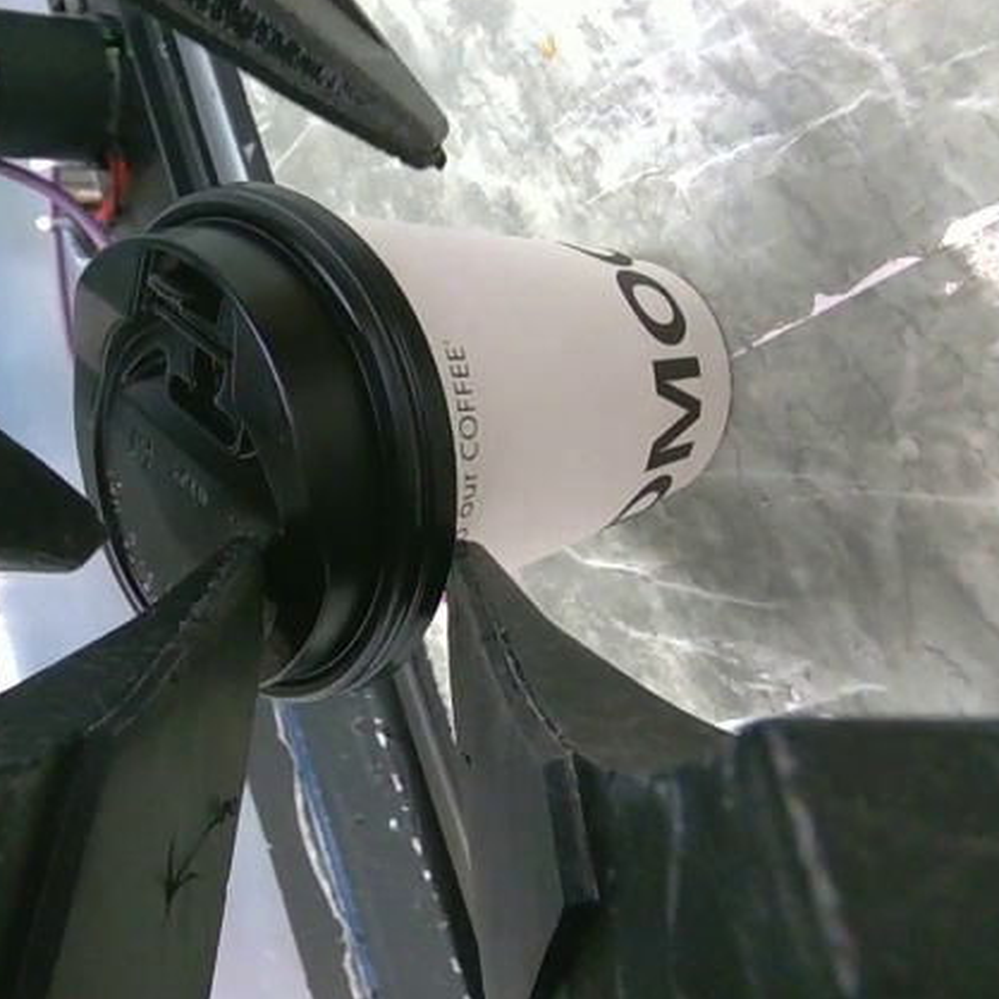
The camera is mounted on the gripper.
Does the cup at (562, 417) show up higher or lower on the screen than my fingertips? higher
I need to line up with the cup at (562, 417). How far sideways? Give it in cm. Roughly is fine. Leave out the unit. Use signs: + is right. 4
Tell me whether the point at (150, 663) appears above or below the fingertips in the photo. below
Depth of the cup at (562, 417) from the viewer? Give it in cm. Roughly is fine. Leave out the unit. 16
